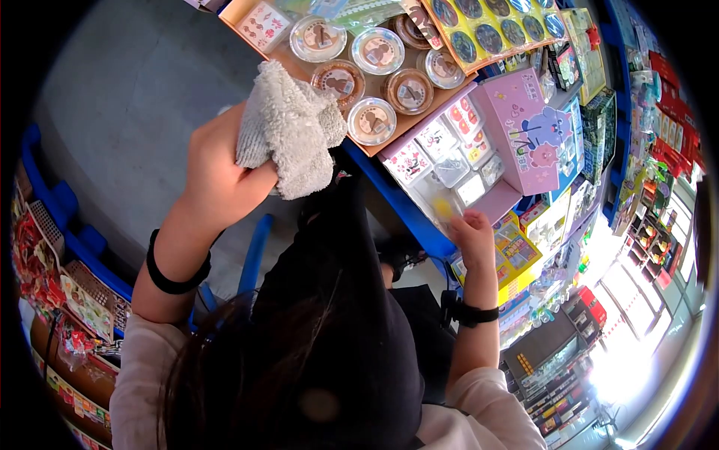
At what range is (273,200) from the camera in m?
0.510

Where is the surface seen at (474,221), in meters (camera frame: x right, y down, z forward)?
(0.217, -0.022, 0.403)

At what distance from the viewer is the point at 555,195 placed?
1.438 feet

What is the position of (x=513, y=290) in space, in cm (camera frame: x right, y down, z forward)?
(38.3, 14.4, 47.2)

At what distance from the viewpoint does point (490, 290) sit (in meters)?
0.330

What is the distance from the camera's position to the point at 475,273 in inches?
13.60

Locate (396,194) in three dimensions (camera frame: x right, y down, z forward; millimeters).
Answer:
(62, -67, 397)

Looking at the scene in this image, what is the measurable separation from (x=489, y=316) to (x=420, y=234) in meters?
0.221

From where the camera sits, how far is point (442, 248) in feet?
1.717

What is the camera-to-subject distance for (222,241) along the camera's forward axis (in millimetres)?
533

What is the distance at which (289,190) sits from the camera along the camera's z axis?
17.9cm

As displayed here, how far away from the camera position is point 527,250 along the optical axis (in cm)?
44.7

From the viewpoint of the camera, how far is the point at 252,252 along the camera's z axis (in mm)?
459

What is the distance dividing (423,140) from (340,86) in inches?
5.59
